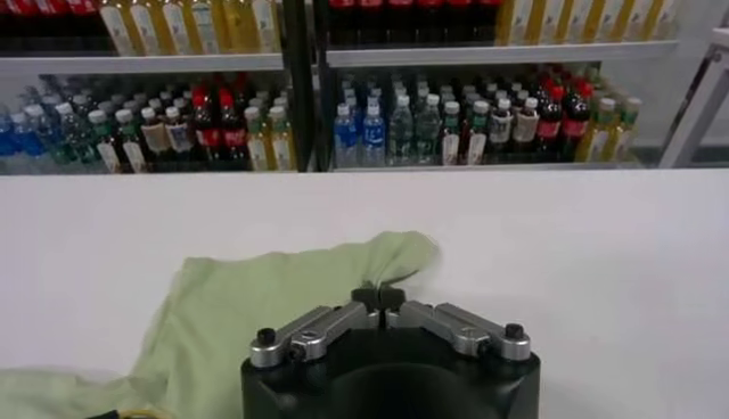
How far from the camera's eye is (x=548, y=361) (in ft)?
0.661

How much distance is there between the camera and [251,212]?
0.306m

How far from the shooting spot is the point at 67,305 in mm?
234

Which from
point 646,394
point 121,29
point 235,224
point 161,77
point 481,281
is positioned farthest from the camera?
point 161,77

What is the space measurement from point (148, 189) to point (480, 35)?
35.02 inches

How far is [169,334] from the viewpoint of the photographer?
21.9 cm

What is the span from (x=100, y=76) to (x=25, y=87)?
0.210 meters

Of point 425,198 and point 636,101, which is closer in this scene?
point 425,198

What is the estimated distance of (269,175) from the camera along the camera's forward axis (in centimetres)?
34.6

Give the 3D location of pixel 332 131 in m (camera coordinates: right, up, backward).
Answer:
(-0.105, 0.235, -1.073)

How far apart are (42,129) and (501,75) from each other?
135.1cm

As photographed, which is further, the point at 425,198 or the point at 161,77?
the point at 161,77

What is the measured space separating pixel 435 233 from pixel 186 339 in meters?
0.179

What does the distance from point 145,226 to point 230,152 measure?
84.9 cm

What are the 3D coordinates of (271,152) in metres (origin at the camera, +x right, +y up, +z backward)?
(-0.282, 0.180, -1.094)

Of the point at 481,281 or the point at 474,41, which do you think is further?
the point at 474,41

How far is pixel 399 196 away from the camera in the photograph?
32.1 centimetres

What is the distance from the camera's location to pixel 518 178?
0.341 m

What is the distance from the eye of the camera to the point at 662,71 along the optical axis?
987 mm

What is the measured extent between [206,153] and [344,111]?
1.376 feet

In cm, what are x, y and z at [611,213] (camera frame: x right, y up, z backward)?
(19.4, 0.1, -30.0)

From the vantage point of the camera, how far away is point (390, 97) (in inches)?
43.37

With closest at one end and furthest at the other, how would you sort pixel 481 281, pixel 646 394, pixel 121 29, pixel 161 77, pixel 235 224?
pixel 646 394 < pixel 481 281 < pixel 235 224 < pixel 121 29 < pixel 161 77
